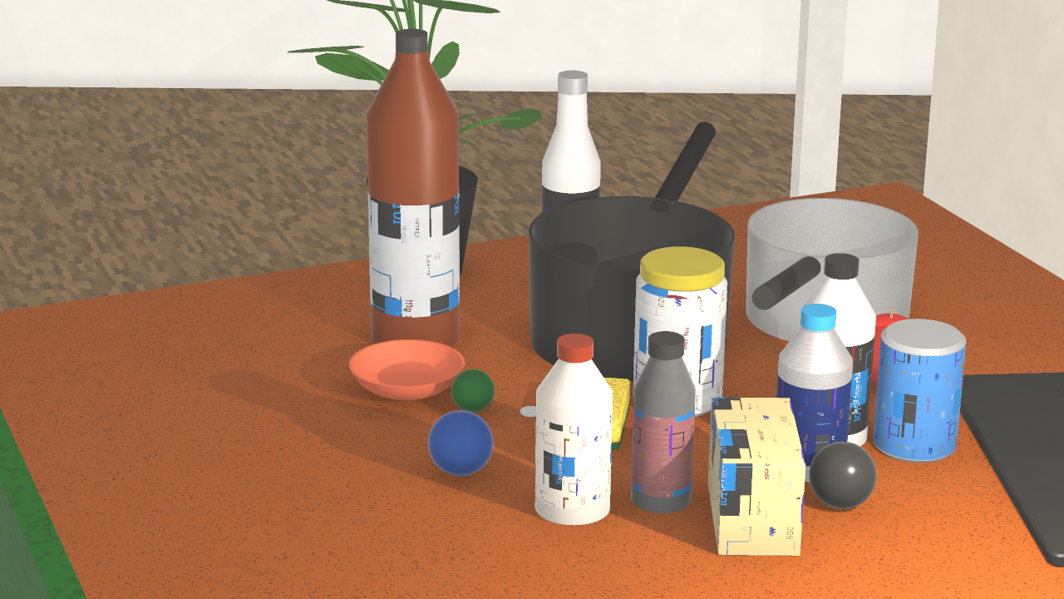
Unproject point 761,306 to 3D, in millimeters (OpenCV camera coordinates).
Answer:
(207, 6, 2013)

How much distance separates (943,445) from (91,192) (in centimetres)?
277.6

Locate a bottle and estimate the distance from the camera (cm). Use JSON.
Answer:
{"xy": [573, 437], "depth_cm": 182.3}

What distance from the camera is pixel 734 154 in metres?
4.667

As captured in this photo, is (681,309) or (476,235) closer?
(681,309)

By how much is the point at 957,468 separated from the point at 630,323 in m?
0.337

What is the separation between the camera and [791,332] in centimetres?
220.1

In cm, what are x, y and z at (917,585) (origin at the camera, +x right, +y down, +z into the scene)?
(30.6, 22.7, 176.9)

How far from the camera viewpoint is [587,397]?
5.960 ft

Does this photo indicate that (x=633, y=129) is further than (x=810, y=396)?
Yes

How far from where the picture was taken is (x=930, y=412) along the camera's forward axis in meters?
1.942

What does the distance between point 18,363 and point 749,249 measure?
72.6cm

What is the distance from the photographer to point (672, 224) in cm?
224.9

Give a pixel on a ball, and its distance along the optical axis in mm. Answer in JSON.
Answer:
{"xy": [473, 390], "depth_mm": 2029}

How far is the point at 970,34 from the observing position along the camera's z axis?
3.839 metres

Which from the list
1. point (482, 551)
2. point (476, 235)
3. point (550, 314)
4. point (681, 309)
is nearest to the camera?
point (482, 551)

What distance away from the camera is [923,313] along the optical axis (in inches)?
89.56

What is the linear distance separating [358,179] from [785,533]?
9.170 feet

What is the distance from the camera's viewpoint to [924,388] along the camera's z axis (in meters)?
1.932
